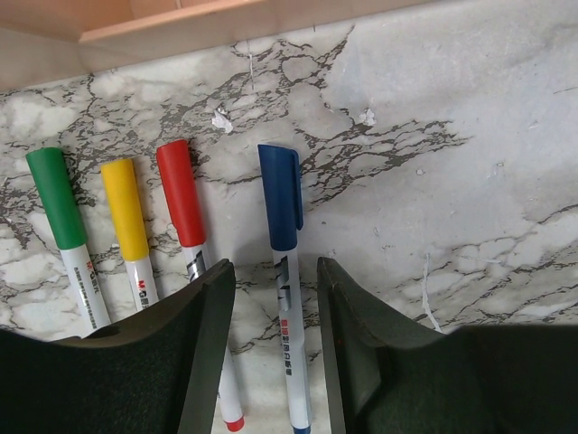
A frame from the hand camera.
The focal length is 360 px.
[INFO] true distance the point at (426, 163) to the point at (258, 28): 7.7 cm
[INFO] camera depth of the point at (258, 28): 11.4 cm
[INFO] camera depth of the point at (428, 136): 13.2 cm
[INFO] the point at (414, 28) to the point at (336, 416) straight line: 12.6 cm
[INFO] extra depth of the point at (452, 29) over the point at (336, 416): 2.4 cm
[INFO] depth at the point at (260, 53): 12.8 cm
